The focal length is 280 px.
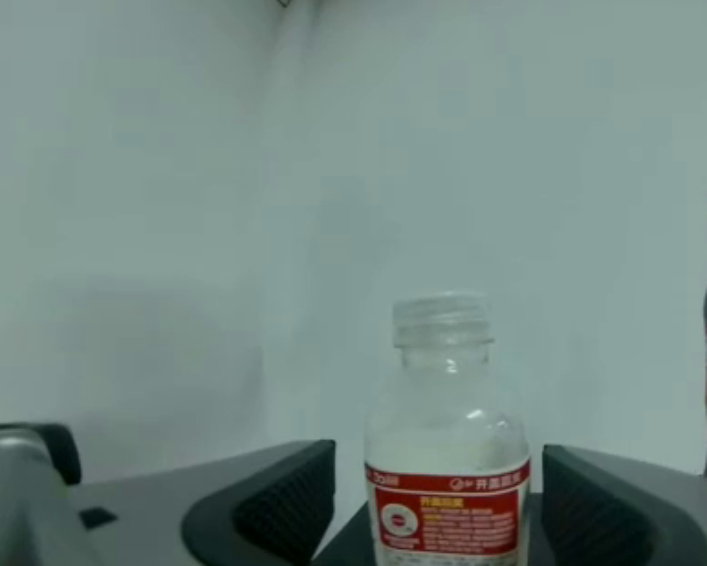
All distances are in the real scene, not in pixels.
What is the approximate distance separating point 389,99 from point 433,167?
25.5 centimetres

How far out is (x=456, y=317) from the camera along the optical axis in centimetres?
9.1

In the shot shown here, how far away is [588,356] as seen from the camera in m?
0.341

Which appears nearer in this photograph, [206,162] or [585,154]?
[585,154]

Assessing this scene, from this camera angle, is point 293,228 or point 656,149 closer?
point 656,149

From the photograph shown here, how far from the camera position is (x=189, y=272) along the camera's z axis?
2.321ft

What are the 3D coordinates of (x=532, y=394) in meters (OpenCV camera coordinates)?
(0.309, 0.199, 0.391)

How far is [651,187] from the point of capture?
29.4 cm

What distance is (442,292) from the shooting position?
1.684 feet

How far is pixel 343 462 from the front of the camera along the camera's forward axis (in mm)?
605

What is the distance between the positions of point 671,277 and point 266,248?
3.079 feet

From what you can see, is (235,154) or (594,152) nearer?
(594,152)

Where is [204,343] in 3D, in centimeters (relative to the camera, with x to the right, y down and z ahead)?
(-39.3, 14.7, 70.4)

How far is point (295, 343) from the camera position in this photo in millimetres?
715

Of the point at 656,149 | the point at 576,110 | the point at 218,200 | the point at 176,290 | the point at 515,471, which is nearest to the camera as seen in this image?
the point at 515,471

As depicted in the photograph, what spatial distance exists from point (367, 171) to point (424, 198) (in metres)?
0.173

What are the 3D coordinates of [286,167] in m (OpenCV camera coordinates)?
(-0.204, -0.336, 0.814)

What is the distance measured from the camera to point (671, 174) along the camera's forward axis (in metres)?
0.269

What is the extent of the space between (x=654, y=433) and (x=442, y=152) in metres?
0.699

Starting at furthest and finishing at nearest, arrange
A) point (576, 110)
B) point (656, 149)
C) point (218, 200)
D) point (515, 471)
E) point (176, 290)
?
1. point (218, 200)
2. point (176, 290)
3. point (576, 110)
4. point (656, 149)
5. point (515, 471)

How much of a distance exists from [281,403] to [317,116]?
81.7 cm

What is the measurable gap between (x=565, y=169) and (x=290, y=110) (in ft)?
2.689

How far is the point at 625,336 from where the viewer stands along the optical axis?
30.6 centimetres
